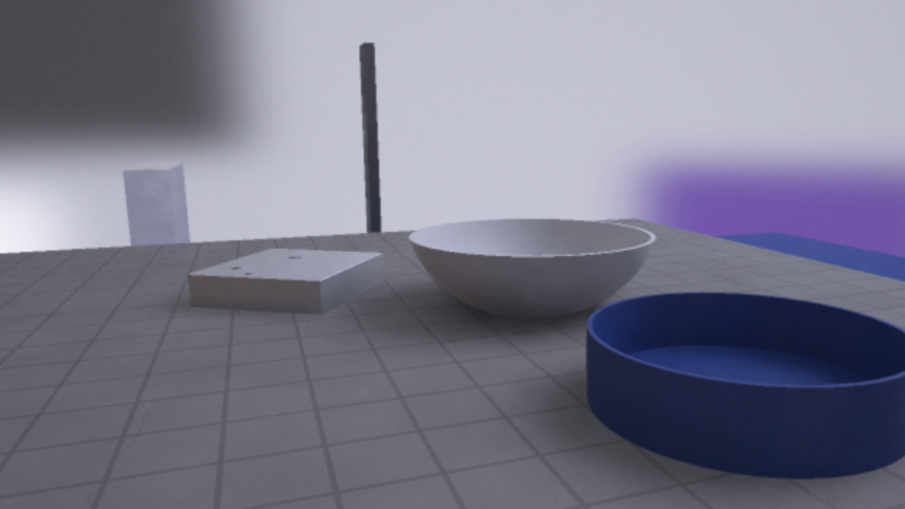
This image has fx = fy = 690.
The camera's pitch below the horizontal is 10 degrees.
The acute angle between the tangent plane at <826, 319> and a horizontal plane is 90 degrees.
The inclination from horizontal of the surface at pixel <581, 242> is 60 degrees.
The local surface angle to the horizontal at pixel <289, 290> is 90 degrees.
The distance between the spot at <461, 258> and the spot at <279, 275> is 14.4 cm.
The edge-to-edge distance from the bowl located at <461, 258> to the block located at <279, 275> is 5.3 cm.
